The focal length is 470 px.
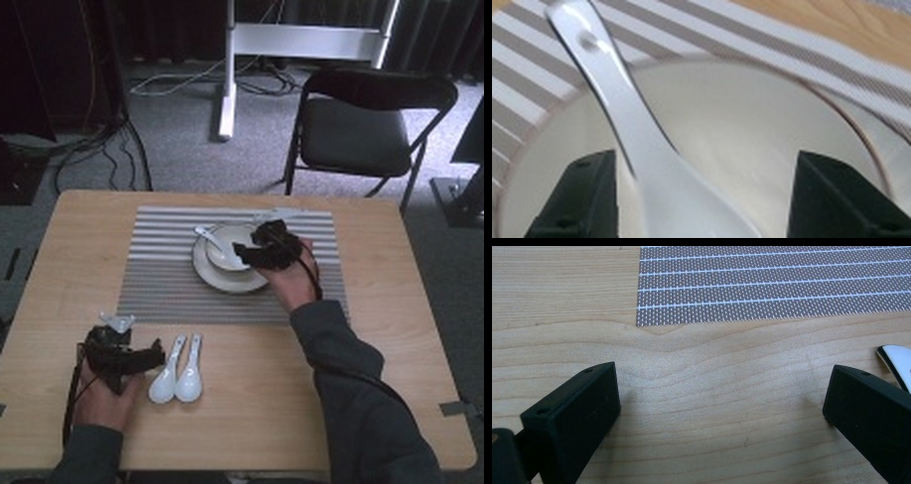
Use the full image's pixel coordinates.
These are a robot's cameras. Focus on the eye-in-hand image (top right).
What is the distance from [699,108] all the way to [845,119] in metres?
0.05

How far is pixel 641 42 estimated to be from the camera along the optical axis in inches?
11.57

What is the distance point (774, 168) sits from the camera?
0.16 metres

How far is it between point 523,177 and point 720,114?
0.230ft

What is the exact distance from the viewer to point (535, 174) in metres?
0.14

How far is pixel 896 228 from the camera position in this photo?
7.2 cm

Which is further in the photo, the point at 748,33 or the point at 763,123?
the point at 748,33

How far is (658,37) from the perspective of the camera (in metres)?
0.30

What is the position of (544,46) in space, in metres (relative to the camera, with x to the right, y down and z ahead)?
(-0.099, -0.046, 0.293)

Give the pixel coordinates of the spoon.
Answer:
(634,127)

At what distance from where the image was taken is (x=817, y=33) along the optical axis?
0.30 meters

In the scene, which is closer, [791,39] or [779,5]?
[791,39]

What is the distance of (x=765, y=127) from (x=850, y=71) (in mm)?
132

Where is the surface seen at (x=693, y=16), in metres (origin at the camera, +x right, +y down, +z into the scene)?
(-0.006, -0.066, 0.310)

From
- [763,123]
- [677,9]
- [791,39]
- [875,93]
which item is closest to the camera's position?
[763,123]

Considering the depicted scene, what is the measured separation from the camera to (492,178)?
0.742ft

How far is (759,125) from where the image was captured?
0.16 metres

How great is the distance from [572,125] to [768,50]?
163mm
